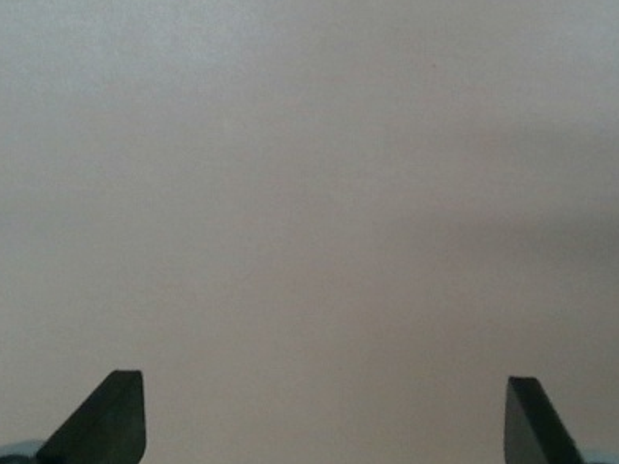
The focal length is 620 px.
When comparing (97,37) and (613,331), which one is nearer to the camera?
(97,37)

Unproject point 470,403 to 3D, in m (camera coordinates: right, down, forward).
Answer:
(0.165, 0.174, 0.629)

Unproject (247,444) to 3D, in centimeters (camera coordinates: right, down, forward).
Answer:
(-6.2, 21.7, 65.7)

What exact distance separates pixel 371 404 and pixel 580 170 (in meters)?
0.31

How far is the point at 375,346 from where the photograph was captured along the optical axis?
620mm

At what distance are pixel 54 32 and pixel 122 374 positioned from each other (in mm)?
497

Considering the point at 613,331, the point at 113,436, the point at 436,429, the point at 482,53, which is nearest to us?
the point at 113,436

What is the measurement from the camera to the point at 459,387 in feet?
2.05

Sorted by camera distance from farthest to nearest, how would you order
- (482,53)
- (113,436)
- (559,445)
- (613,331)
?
(613,331) → (482,53) → (113,436) → (559,445)

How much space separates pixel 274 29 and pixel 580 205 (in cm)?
33.3

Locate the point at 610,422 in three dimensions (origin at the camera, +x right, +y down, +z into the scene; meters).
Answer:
(0.311, 0.197, 0.625)

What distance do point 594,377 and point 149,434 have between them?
0.46m

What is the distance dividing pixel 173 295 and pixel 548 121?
1.304ft

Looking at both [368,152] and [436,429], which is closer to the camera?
[368,152]

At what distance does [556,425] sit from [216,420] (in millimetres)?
566

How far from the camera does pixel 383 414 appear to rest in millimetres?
639

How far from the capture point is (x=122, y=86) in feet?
1.87

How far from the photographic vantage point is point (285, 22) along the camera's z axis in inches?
21.46

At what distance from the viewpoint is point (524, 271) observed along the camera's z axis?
1.937ft

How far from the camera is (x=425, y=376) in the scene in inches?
24.60

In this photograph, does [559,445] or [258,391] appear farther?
[258,391]

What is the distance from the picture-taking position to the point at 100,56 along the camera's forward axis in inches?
22.23

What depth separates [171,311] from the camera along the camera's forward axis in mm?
624
